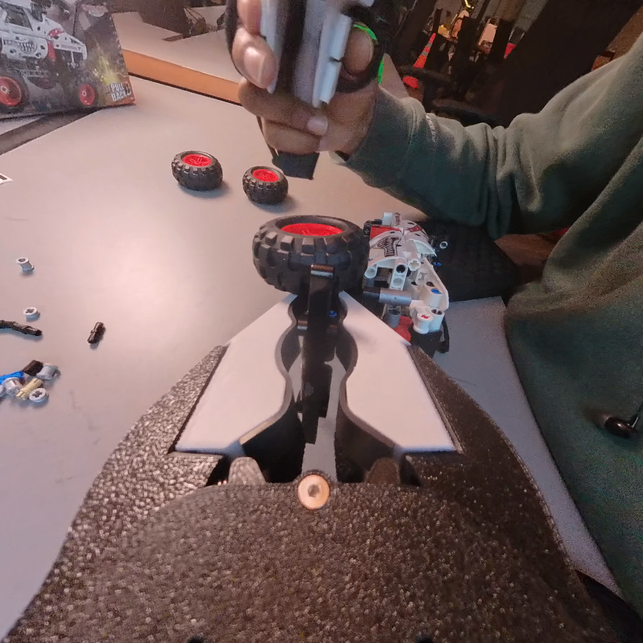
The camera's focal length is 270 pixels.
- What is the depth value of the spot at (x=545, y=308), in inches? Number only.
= 10.1
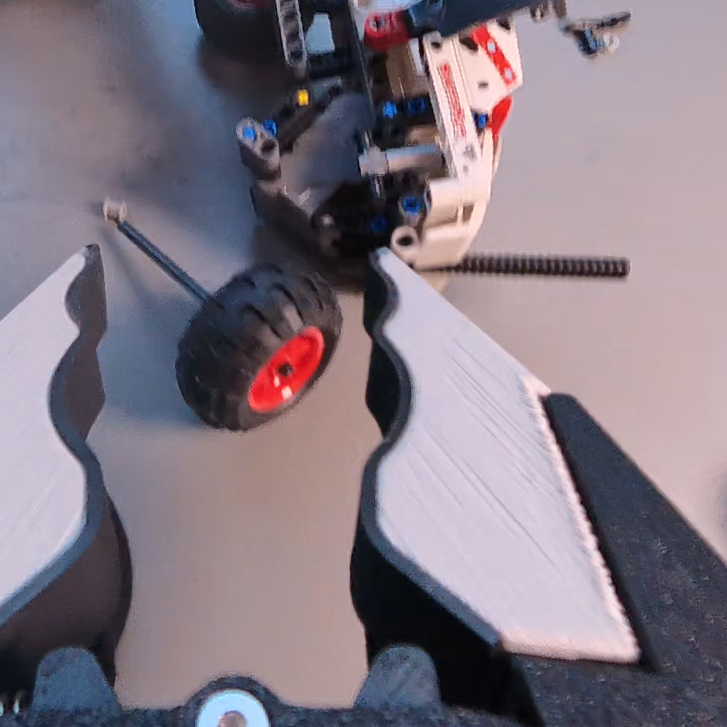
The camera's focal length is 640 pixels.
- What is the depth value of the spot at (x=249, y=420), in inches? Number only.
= 7.6
